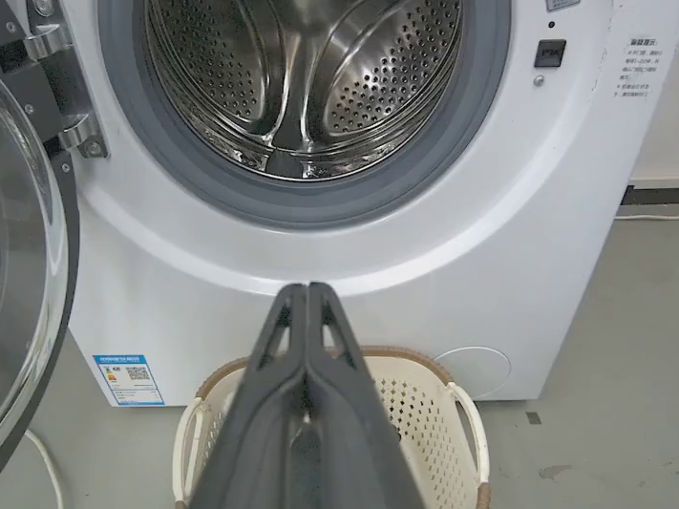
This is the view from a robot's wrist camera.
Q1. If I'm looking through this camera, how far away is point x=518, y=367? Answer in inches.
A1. 23.9 in

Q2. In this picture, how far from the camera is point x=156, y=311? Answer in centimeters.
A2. 53.6 cm

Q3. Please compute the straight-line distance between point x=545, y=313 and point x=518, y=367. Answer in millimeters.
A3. 97 mm

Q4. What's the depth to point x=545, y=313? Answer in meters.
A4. 0.550 m

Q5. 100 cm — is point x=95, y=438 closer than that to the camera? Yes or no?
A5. yes

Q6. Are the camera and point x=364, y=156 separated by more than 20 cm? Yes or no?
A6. yes

